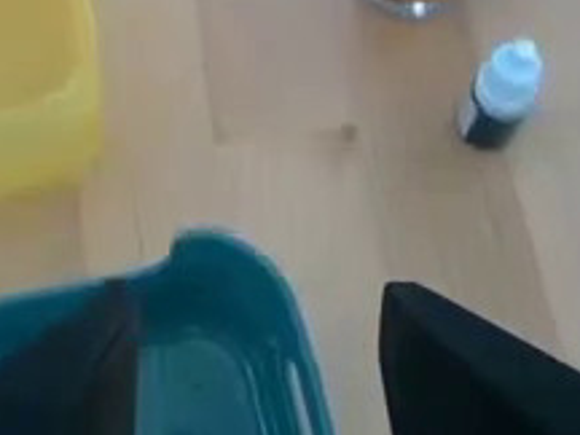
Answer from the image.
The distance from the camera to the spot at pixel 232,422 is 26.0 centimetres.
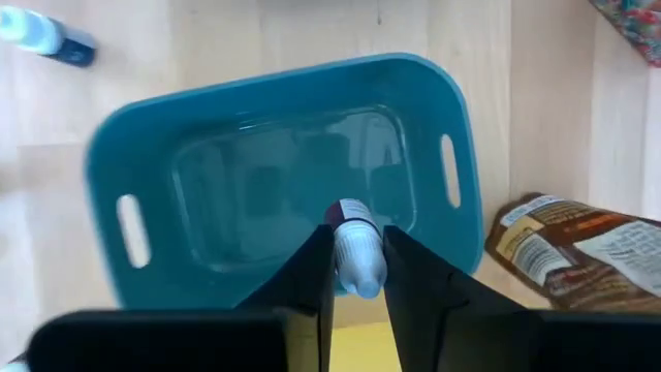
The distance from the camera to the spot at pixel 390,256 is 8.9 centimetres.
